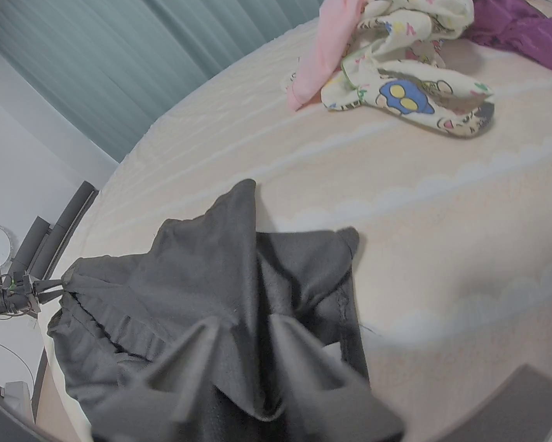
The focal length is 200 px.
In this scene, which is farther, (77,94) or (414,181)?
(77,94)

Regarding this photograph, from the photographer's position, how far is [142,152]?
2.312 ft

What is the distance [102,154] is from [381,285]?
9.183 ft

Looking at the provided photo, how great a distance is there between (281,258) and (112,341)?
0.742ft

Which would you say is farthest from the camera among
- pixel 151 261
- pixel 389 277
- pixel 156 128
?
pixel 156 128

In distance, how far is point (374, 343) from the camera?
0.087 meters

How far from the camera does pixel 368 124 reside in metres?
0.167

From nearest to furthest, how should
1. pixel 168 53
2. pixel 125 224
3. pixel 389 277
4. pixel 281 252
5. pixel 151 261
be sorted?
pixel 389 277 → pixel 281 252 → pixel 151 261 → pixel 125 224 → pixel 168 53

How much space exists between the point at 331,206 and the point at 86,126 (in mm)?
2662

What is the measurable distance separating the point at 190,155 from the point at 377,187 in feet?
1.061

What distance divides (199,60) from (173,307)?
64.30 inches

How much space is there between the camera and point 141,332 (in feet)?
0.520

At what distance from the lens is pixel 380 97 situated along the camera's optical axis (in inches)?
5.96

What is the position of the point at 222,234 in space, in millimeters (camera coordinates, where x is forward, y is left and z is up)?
(170, 46, -12)

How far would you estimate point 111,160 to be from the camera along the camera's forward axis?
6.139ft

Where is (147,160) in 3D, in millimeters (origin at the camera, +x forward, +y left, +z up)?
(535, 400, 191)

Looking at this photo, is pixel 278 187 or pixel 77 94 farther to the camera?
pixel 77 94

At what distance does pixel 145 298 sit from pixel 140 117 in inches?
80.57

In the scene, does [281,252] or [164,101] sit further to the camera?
[164,101]

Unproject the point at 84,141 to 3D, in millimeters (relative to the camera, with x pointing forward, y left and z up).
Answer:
(1555, 2164, 922)

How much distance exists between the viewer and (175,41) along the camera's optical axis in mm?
982

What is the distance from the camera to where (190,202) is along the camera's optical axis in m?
0.240

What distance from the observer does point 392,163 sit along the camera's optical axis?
136mm
